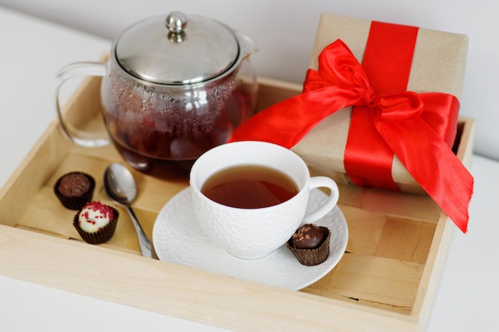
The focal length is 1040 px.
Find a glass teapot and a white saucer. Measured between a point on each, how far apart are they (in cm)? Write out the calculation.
Glass teapot: at (170, 89), depth ≈ 92.3 cm
White saucer: at (218, 260), depth ≈ 87.7 cm
Gap across the image ≈ 15.4 cm
Depth gap = 92.3 − 87.7 = 4.6 cm
Straight-line distance = √(gap across the image² + depth gap²) = √(15.4² + 4.6²) = 16.1 cm
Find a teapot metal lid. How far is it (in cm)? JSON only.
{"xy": [178, 49], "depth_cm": 92.6}
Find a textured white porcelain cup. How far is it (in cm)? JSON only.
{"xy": [257, 220], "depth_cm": 82.6}
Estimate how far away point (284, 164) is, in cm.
88.8
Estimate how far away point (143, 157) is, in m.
0.962
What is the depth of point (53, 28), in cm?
121.2
